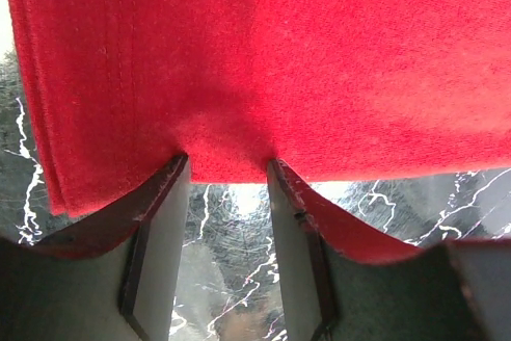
Give me the fingertip distance to the red cloth at x=345, y=18. I need it in millimetres. A rough figure will do. Just the number.
66
